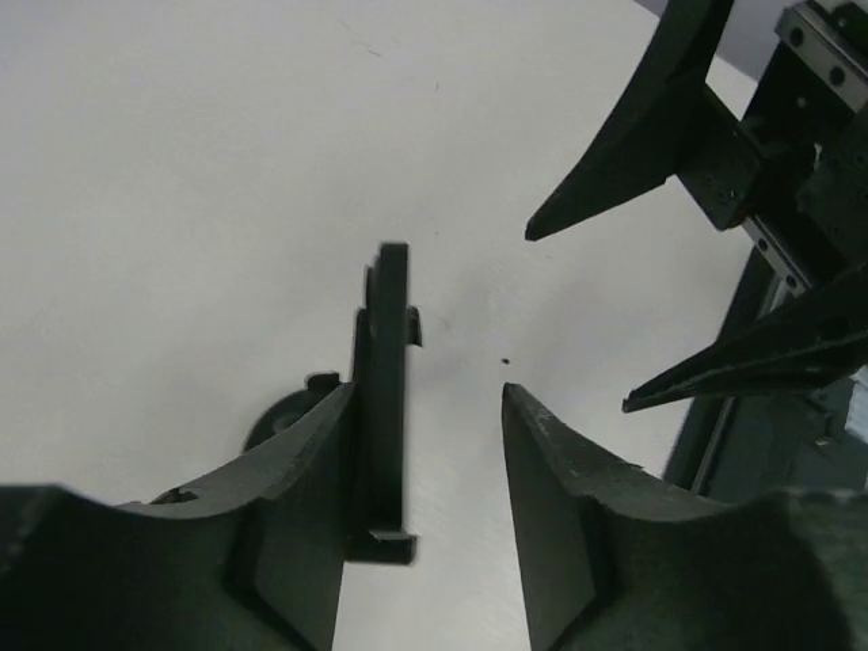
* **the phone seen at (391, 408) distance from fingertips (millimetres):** 21
